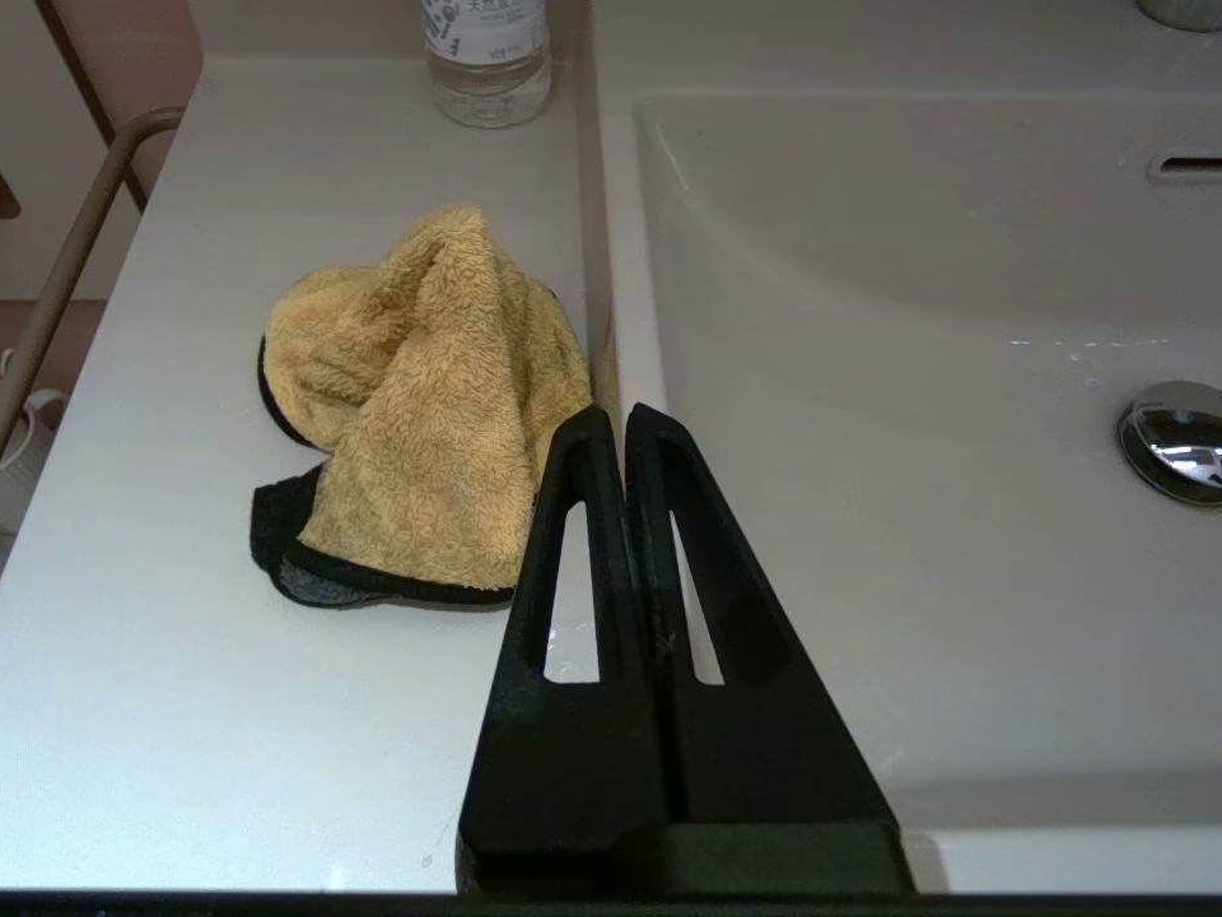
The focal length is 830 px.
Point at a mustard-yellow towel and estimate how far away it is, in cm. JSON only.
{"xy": [424, 409], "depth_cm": 26.9}
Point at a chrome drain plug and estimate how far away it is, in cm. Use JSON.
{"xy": [1197, 441], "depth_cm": 40.0}
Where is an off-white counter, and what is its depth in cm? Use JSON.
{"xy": [150, 664], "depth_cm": 28.4}
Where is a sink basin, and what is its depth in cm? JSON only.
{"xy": [940, 320], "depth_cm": 45.6}
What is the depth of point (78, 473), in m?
0.329
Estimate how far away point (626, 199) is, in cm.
35.1
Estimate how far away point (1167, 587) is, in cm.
36.2
